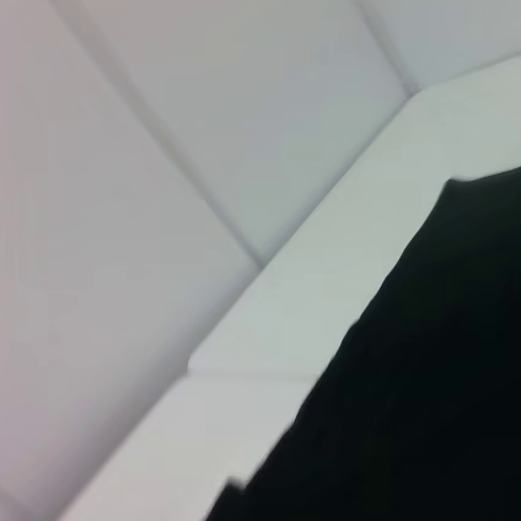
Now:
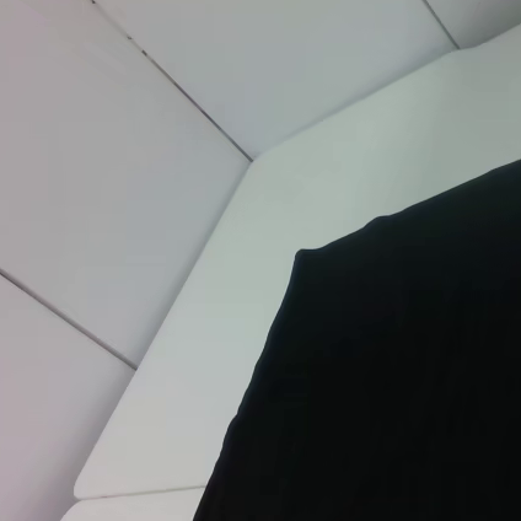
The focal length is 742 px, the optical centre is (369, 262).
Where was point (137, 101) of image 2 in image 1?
[317, 12]
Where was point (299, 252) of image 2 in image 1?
[447, 182]
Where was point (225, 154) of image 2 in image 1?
[388, 83]
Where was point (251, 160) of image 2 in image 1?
[412, 94]
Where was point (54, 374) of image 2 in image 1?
[192, 251]
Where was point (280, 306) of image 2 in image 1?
[420, 229]
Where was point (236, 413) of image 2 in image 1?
[359, 318]
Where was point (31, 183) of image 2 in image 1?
[207, 67]
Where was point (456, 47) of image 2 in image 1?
out of view
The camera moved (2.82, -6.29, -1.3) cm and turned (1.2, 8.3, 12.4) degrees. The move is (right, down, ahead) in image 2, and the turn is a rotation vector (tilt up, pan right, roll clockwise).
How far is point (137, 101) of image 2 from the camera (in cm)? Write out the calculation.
In image 1: (317, 12)
Lens distortion: small
Corrected for the turn = (317, 12) rotated by (-1.2, -8.3, -12.4) degrees = (156, 52)
Shift in y = 52 - 101 = -49 px
Pixels from centre = 52 - 262 = -210 px
Depth = (focal length * move down - pixels from centre * move ahead) / shift = (742 * (-6.29) - (-210) * (-1.3)) / (-49) = (-4667.18 - 273) / (-49) = -4940.18 / (-49) = 100.8 cm
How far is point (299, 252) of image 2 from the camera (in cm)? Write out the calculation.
In image 1: (447, 182)
Lens distortion: small
Corrected for the turn = (447, 182) rotated by (-1.2, -8.3, -12.4) degrees = (323, 195)
Shift in y = 195 - 252 = -57 px
Pixels from centre = 195 - 262 = -67 px
Depth = (focal length * move down - pixels from centre * move ahead) / shift = (742 * (-6.29) - (-67) * (-1.3)) / (-57) = (-4667.18 - 87.1) / (-57) = -4754.28 / (-57) = 83.4 cm
